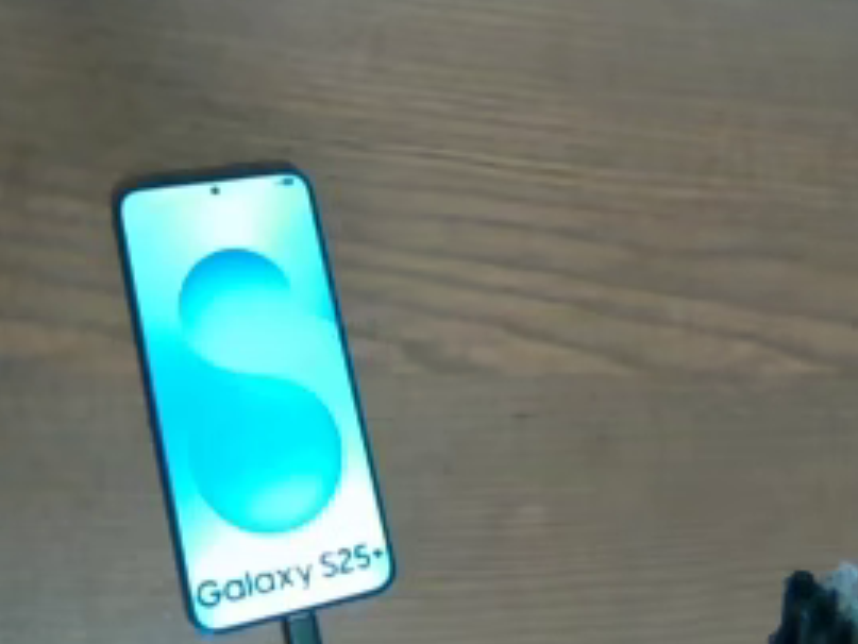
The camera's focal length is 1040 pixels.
Can u tell how long the phone at (279, 530) is
[inches]
Answer: 6.2
Guess how far the phone at (279, 530) is from the lens. [inches]
Answer: 14.1
Would you say the phone at (279, 530) is wider than 2 in? (Y/N)
Answer: Y
